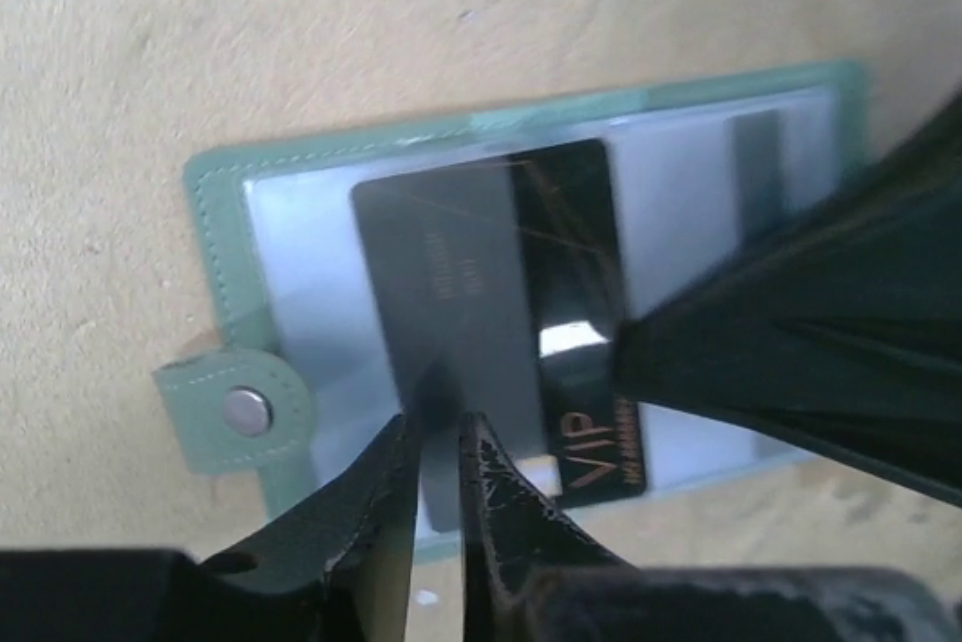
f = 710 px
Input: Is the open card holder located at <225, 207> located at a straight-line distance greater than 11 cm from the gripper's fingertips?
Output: no
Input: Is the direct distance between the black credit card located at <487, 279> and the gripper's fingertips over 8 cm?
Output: no
